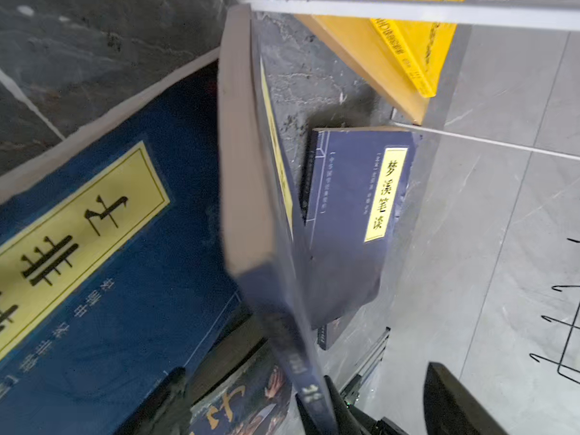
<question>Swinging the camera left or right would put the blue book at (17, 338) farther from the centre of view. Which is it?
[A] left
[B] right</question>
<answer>B</answer>
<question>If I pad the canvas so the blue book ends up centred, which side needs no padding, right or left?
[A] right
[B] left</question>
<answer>A</answer>
